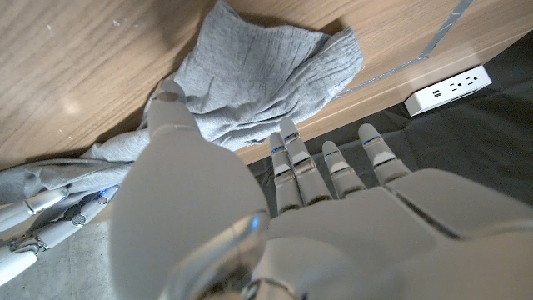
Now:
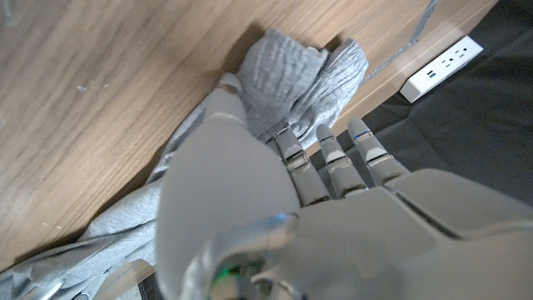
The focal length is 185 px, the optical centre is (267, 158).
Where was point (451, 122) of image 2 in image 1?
[441, 145]
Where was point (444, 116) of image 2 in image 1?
[436, 137]
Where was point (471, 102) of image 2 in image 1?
[465, 130]
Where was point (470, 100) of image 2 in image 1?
[464, 128]
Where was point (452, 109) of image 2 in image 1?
[445, 132]
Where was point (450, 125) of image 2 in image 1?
[438, 147]
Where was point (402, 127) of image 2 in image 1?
[396, 137]
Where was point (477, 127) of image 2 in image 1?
[462, 155]
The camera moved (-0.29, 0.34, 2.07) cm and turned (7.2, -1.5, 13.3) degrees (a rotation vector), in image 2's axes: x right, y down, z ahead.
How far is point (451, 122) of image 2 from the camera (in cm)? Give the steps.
Match in image 1: (441, 145)
Lens distortion: small
With the camera's turn undone = (441, 145) rotated by (-7.2, 1.5, -13.3) degrees = (443, 127)
Shift in x = 443 - 451 = -8 px, too small to triangulate
Estimated depth ≈ 45.9 cm
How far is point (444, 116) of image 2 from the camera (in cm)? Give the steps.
Match in image 1: (436, 137)
Lens distortion: small
With the camera's turn undone = (436, 137) rotated by (-7.2, 1.5, -13.3) degrees = (435, 121)
Shift in x = 435 - 444 = -9 px, too small to triangulate
Estimated depth ≈ 46.6 cm
